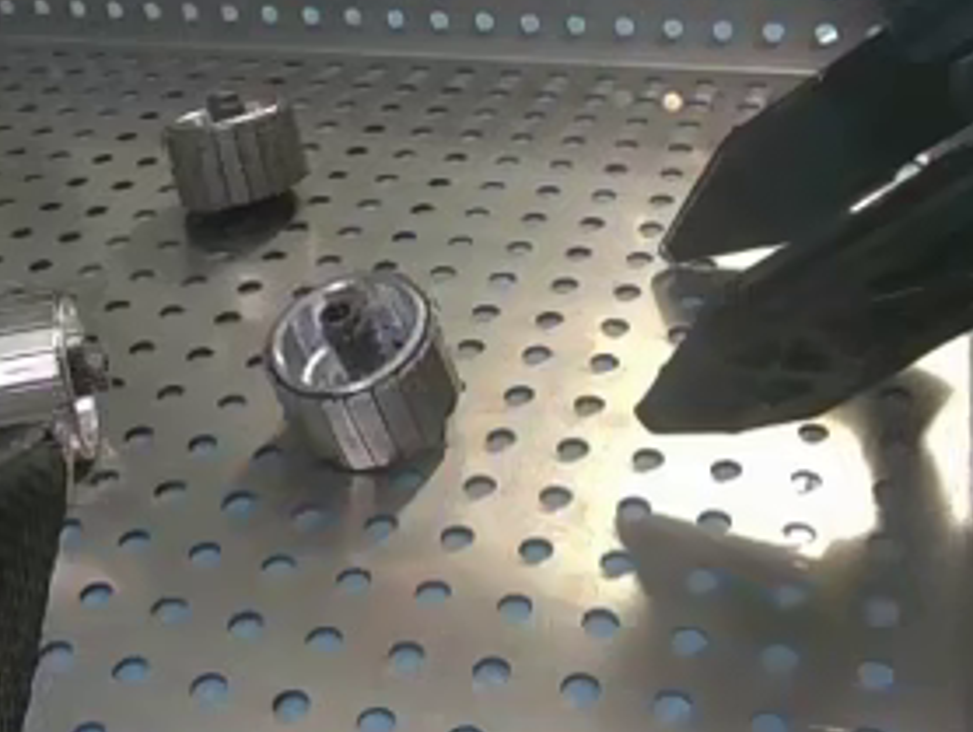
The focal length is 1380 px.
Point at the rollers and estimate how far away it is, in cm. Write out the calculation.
Location: (351, 373)
Endpoints: (332, 282), (391, 469)
Apparent size = sqrt((391 - 332)^2 + (469 - 282)^2) = 196 px
Real size ≈ 4.1 cm
Distance = focal length * real size / apparent size = 1380 * 4.1 / 196 = 28.9 cm
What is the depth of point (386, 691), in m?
0.229
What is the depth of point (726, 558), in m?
0.246
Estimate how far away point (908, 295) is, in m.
0.233
